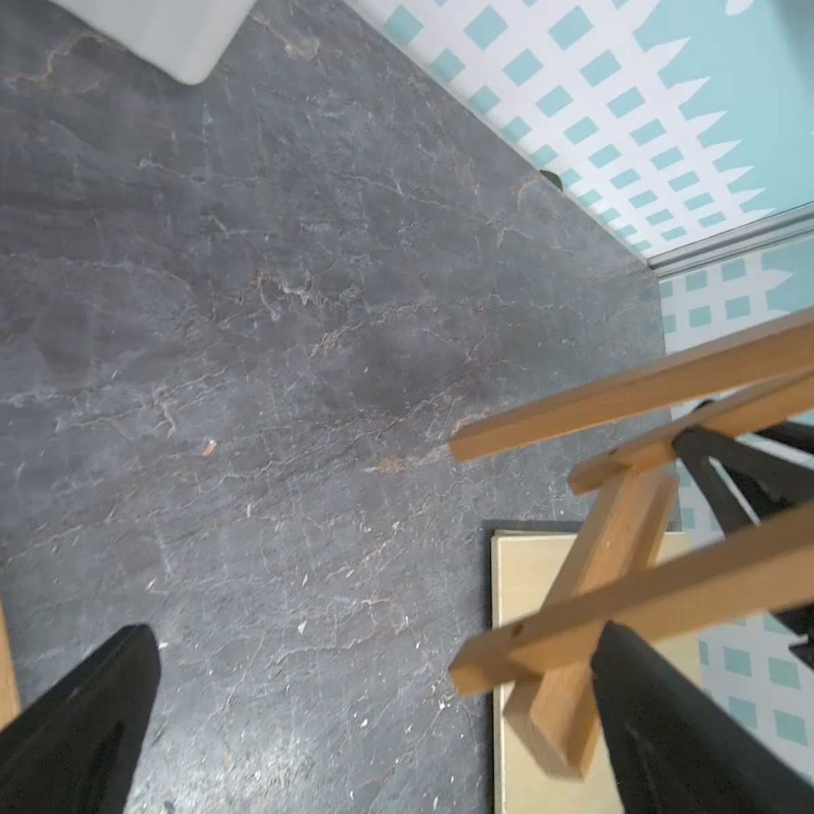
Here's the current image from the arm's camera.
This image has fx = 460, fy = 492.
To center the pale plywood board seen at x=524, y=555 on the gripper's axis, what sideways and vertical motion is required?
13.2 centimeters to the right; 20.3 centimeters down

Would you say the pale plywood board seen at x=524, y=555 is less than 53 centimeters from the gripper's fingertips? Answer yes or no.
yes

